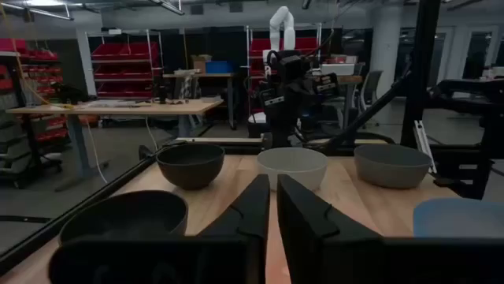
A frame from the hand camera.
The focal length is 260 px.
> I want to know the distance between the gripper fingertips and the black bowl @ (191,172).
43.0 cm
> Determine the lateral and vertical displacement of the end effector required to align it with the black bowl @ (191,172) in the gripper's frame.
13.7 cm to the left, then 17.3 cm down
